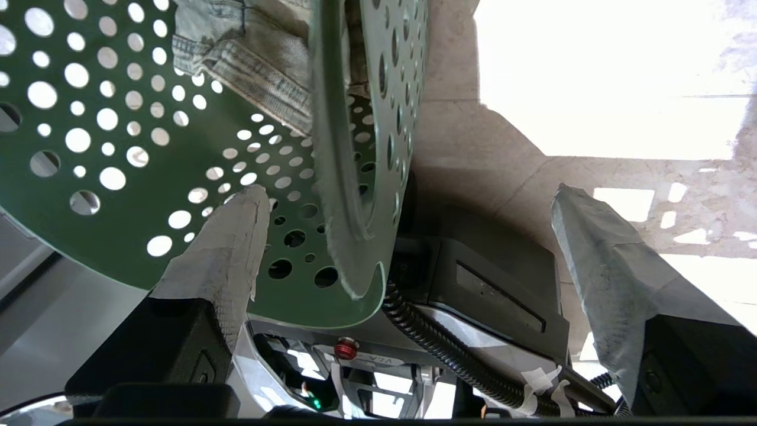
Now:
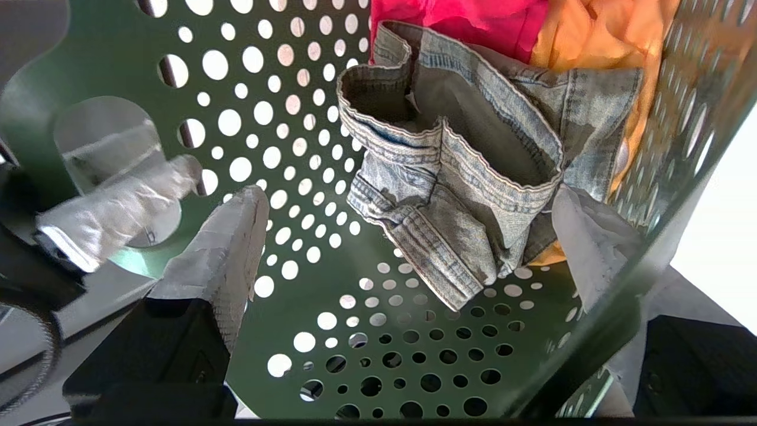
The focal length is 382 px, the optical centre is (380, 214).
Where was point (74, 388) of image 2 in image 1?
on the gripper
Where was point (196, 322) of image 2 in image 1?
on the gripper
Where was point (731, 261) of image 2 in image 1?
[554, 31]
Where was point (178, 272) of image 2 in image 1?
on the gripper
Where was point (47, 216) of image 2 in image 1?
out of view
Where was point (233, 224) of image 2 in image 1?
on the gripper
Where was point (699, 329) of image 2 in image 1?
on the gripper
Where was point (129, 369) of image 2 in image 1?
on the gripper
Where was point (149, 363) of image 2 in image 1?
on the gripper
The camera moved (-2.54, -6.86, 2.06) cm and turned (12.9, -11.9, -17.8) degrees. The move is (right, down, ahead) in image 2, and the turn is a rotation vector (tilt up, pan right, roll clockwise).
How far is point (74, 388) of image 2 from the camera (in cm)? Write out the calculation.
In image 1: it moves with the camera, so can't triangulate
Depth by eye ≈ 5.9 cm
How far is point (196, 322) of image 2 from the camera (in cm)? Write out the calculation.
In image 1: it moves with the camera, so can't triangulate
Depth by eye ≈ 7.2 cm
